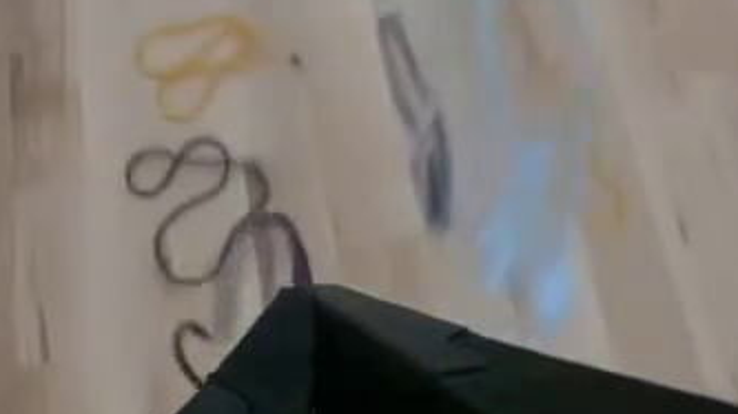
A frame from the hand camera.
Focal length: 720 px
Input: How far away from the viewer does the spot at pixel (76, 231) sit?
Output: about 38.1 cm
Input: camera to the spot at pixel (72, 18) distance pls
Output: about 41.7 cm
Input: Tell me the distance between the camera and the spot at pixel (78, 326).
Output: about 36.6 cm
